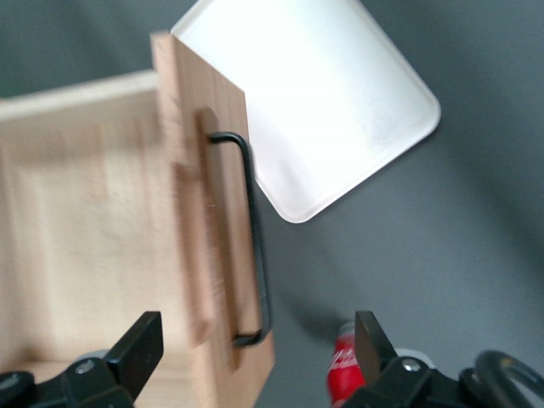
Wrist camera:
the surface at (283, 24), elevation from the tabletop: 0.000m
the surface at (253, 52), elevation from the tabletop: 0.000m
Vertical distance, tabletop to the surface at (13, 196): 0.228m
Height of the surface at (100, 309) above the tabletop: 0.224m
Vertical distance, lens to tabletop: 0.497m
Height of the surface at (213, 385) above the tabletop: 0.333m
